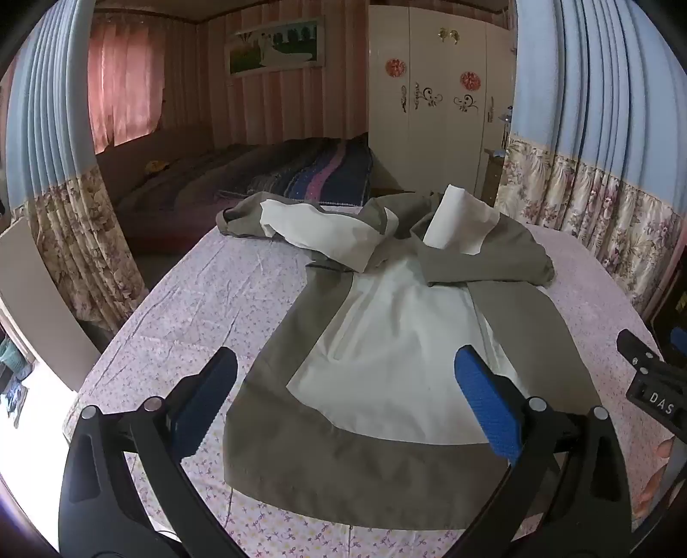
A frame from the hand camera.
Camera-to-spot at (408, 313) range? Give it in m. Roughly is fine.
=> roughly 0.34 m
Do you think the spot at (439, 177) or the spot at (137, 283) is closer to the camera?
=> the spot at (137, 283)
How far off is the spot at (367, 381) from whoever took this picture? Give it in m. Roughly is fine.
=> roughly 0.26 m
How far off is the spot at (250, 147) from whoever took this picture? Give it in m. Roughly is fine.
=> roughly 2.64 m
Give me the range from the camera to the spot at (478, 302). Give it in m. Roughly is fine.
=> roughly 0.33 m
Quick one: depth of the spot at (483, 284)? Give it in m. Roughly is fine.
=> roughly 0.34 m
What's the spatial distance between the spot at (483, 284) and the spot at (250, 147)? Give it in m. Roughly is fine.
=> roughly 3.00 m
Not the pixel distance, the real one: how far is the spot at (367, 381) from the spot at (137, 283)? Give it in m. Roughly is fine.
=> roughly 1.33 m
